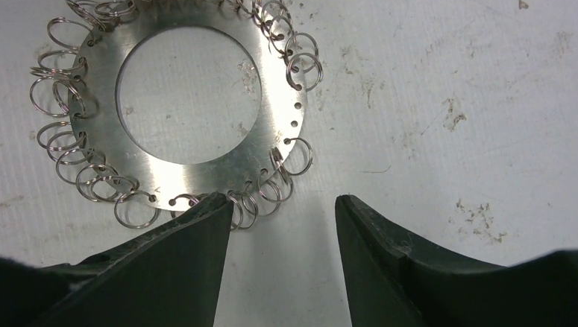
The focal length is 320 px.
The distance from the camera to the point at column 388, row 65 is 20.7 cm.
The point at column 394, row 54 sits 20.9 cm from the camera.
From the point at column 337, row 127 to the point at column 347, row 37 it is 5.9 cm.
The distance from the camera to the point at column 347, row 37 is 20.7 cm.
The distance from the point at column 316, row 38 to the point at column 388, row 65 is 4.9 cm.
